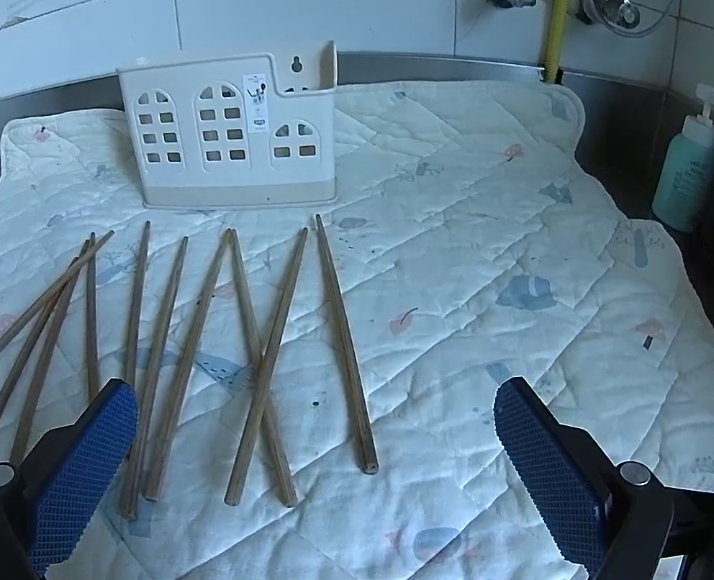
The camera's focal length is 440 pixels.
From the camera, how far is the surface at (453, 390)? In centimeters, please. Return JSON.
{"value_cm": 23.8}

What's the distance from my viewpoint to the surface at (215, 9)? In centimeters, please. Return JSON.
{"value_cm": 42.4}

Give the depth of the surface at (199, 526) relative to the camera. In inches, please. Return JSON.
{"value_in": 6.8}

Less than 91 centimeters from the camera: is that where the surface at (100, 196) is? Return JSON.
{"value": true}

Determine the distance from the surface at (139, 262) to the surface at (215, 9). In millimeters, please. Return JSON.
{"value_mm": 325}

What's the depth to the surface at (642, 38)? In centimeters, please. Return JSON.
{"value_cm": 42.1}

